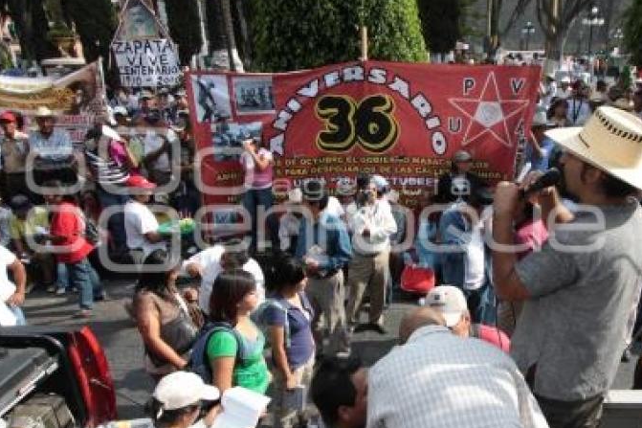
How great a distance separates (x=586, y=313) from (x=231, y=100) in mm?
5037

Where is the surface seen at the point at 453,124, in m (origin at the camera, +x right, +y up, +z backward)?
(1.31, 0.88, -6.21)

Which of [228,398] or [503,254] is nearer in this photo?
[503,254]

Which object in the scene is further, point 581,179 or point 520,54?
point 520,54

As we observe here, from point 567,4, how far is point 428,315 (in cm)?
2224

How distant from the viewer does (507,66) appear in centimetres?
593

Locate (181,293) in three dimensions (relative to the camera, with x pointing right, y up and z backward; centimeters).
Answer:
(-104, -59, -461)

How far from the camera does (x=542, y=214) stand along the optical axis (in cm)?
237

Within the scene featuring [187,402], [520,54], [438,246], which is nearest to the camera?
[187,402]

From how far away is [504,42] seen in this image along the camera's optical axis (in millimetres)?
54962

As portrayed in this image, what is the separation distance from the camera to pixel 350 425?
232 centimetres

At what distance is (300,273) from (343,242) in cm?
147

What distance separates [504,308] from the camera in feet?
13.4

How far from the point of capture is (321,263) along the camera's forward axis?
197 inches

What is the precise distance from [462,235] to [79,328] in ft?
11.2

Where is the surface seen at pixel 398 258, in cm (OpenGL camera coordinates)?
(85, -48, -693)

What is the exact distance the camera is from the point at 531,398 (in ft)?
5.84

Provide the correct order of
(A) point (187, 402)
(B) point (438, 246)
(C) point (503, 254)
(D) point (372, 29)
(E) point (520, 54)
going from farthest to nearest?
(E) point (520, 54)
(D) point (372, 29)
(B) point (438, 246)
(A) point (187, 402)
(C) point (503, 254)

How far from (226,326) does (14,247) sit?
521cm

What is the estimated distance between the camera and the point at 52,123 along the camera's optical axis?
864 cm

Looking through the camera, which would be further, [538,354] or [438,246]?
[438,246]

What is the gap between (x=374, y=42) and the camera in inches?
277

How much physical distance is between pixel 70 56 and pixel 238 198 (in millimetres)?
22006
